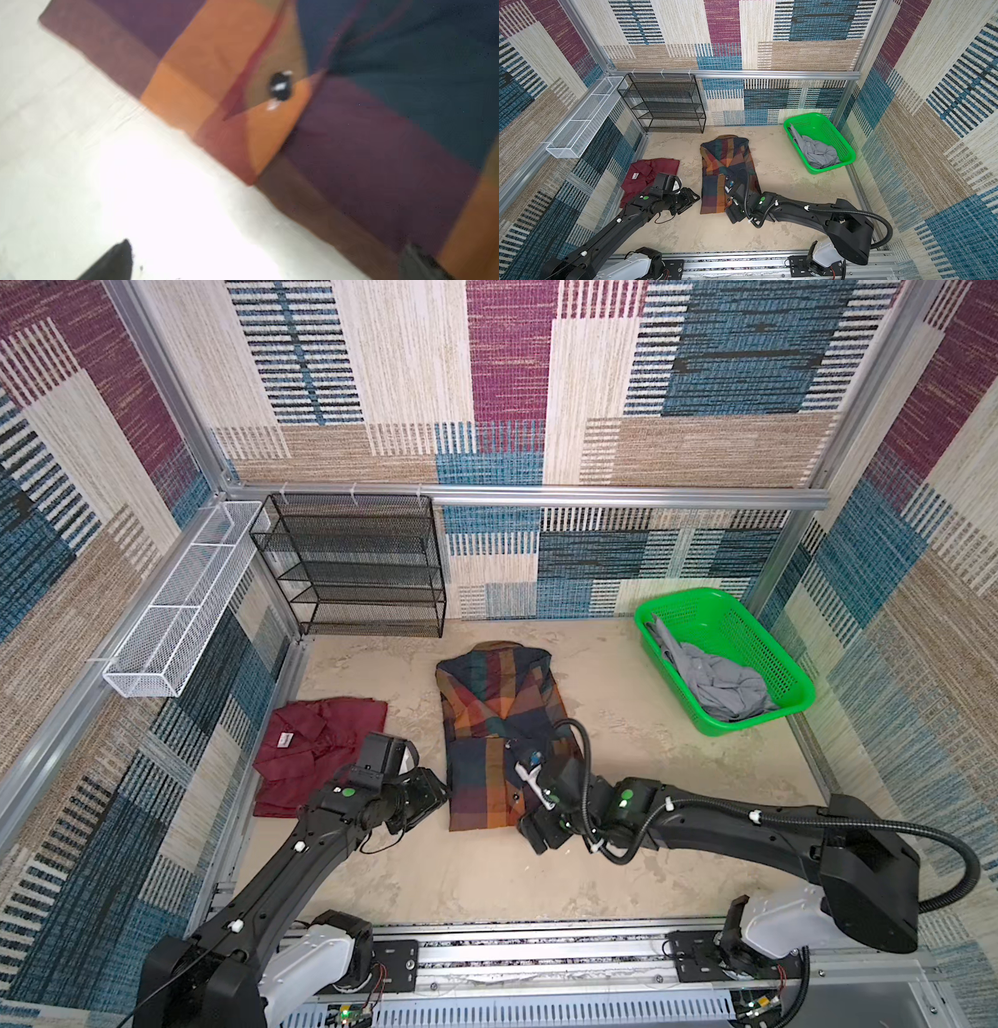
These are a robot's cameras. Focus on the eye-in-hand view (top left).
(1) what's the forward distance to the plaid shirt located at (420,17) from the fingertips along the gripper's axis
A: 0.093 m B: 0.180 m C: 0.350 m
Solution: A
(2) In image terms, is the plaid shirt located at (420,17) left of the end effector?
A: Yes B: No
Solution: B
